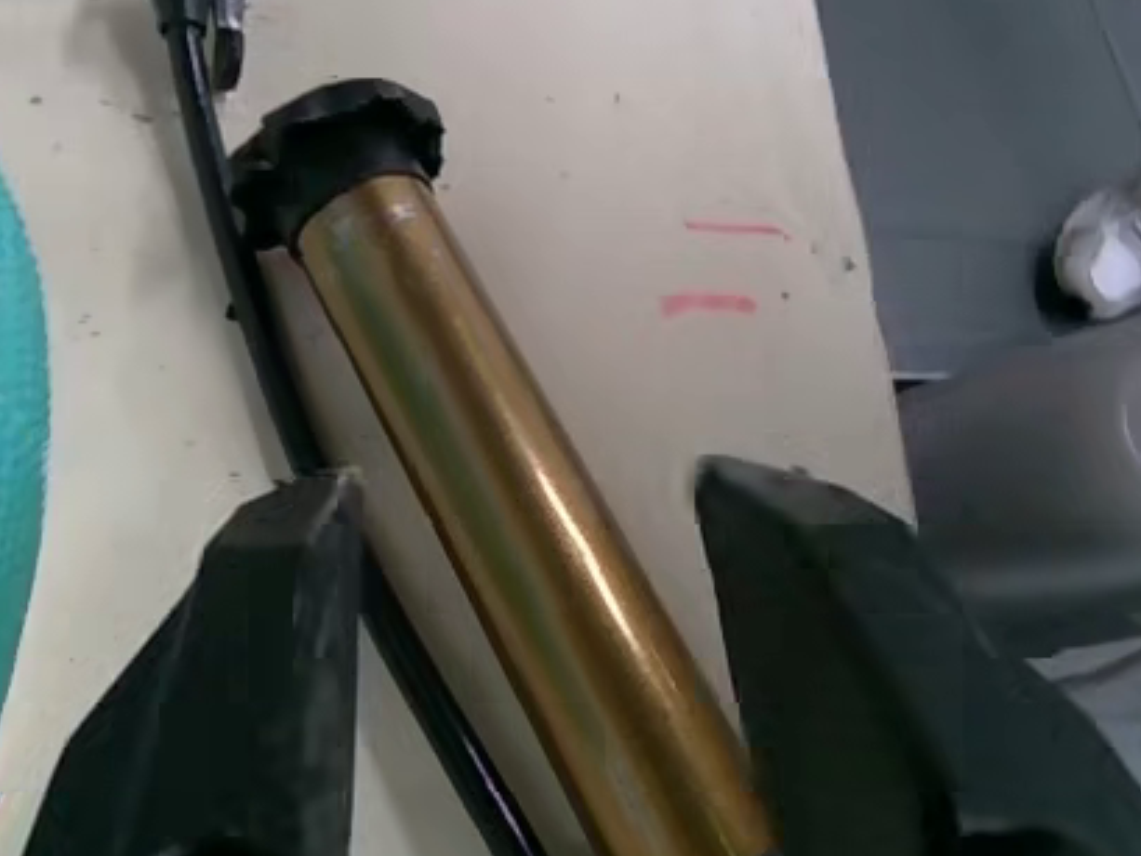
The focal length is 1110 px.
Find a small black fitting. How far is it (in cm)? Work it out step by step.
Location: (350, 132)
Endpoints: (236, 200), (434, 105)
Apparent span = sqrt((434 - 236)^2 + (200 - 105)^2) = 220 px
Real span ≈ 4.2 cm
Depth = focal length * real span / apparent span = 1110 * 4.2 / 220 = 21.2 cm
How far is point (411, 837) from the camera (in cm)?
17.6
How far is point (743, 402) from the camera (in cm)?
21.7
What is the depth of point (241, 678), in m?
0.068
